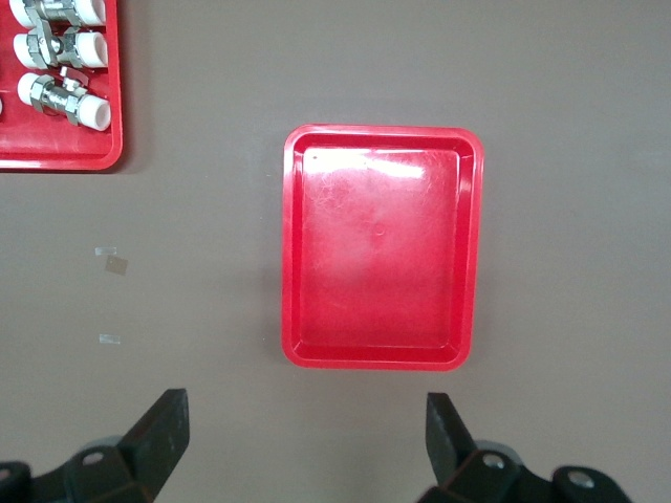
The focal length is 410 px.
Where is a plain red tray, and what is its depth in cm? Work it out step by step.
Pixel: (383, 246)
Edge pixels: (377, 369), (384, 127)
Apparent span = √((384 - 377)² + (369 - 127)²) = 242 px
Actual span ≈ 32.9 cm
Distance from the camera = focal length · actual span / apparent span = 410 · 32.9 / 242 = 55.7 cm
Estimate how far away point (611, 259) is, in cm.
57.6
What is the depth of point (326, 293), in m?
0.583
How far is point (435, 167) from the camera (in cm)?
56.2
